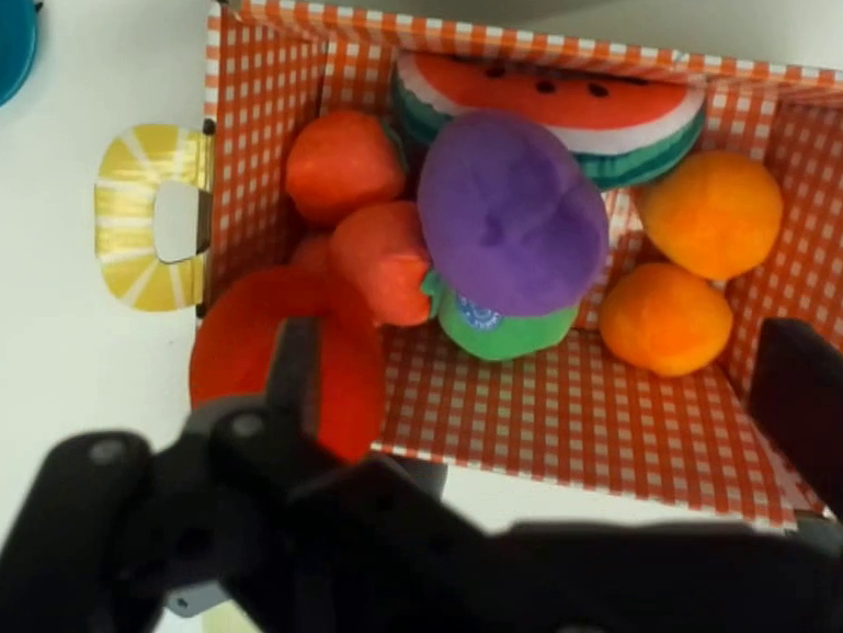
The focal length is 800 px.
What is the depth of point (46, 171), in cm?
42.8
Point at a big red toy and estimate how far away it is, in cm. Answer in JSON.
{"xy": [227, 352], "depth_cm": 28.7}
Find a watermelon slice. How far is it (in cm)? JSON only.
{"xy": [638, 131], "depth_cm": 32.7}
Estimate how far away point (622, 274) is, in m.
0.392
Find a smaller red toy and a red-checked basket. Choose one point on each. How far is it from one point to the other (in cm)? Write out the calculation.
Smaller red toy: pixel (344, 168), depth ≈ 33.9 cm
Red-checked basket: pixel (605, 415), depth ≈ 36.2 cm
Difference across the image ≈ 15.9 cm
Depth difference = 36.2 - 33.9 = 2.3 cm
Straight-line distance = √(difference across the image² + depth difference²) = √(15.9² + 2.3²) = 16.1 cm
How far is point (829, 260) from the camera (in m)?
0.322
